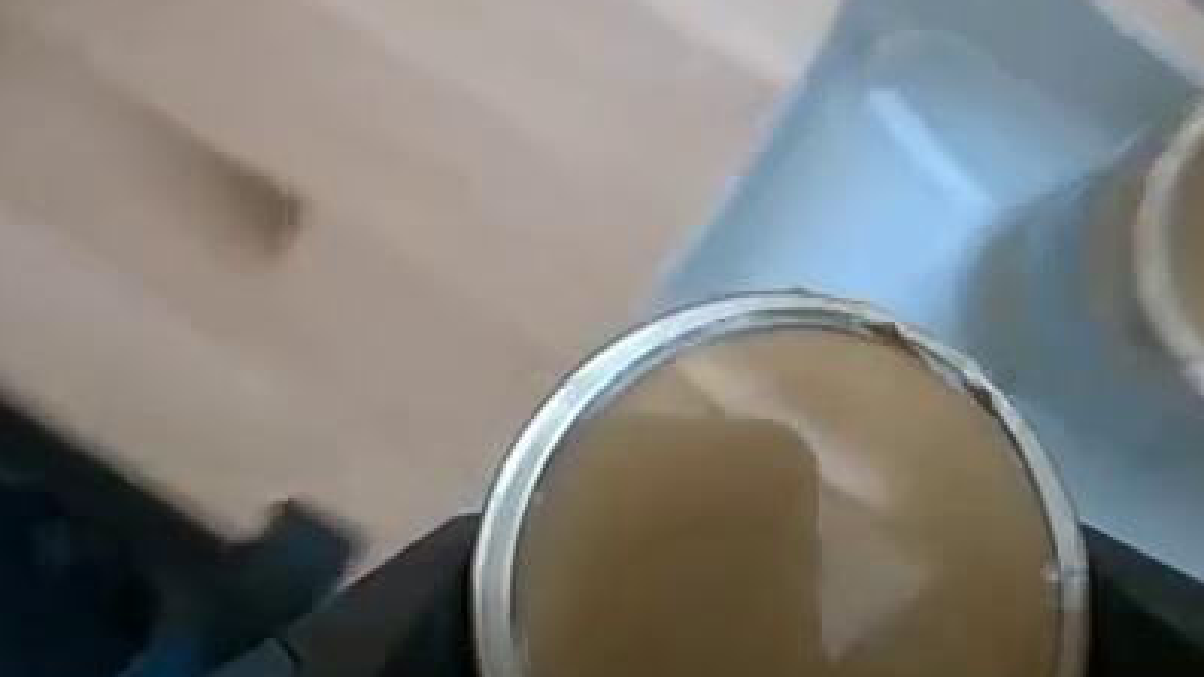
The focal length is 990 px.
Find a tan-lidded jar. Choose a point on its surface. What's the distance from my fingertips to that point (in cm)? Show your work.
Where the fingertips would meet: pixel (778, 552), depth ≈ 10.9 cm
Tan-lidded jar: pixel (780, 566), depth ≈ 8.8 cm
Ahead = object depth - fingertip depth = 8.8 - 10.9 = -2.1 cm
Right of the fingertips ≈ -0.2 cm
Down from the fingertips ≈ -0.2 cm
Straight-line distance = sqrt(ahead^2 + right^2 + down^2) = sqrt((-2.1)^2 + (-0.2)^2 + (-0.2)^2) = 2.1 cm
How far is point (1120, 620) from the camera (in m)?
0.085
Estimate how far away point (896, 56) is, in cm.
26.7
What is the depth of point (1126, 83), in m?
0.262
